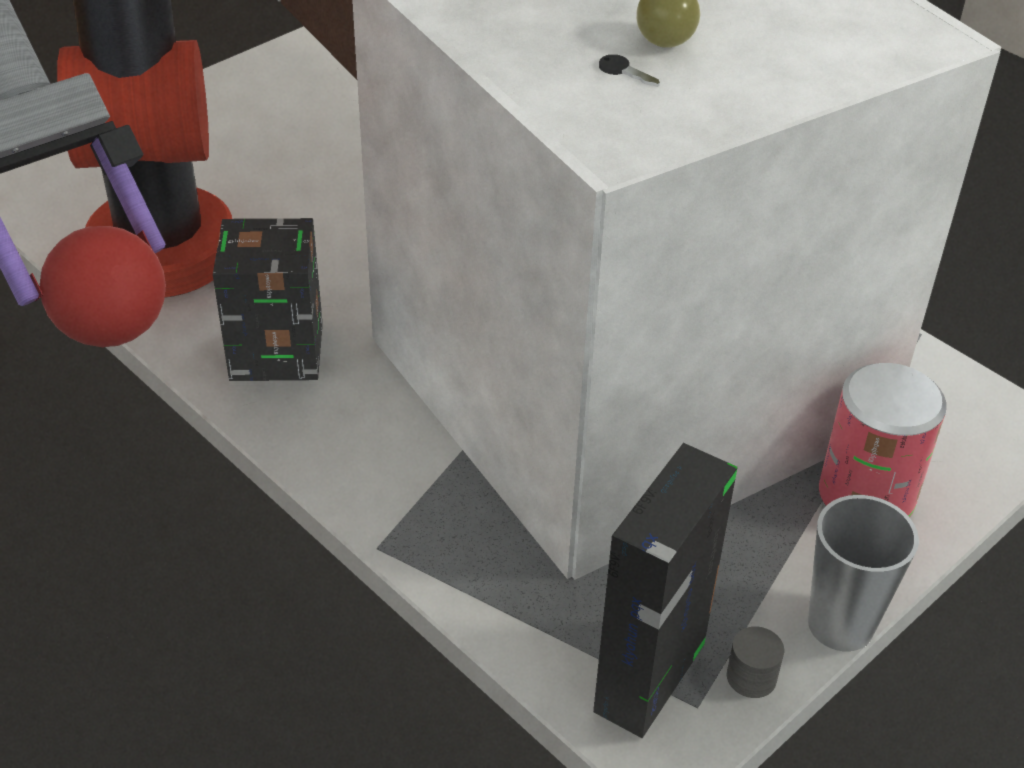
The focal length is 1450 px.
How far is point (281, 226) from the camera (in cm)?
116.1
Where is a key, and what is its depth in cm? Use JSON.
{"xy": [623, 67], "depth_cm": 90.5}
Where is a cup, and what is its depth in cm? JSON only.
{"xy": [849, 586], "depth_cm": 95.3}
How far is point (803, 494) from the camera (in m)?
1.12
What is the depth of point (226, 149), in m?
1.44
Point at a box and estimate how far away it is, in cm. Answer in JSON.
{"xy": [269, 299], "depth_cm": 113.6}
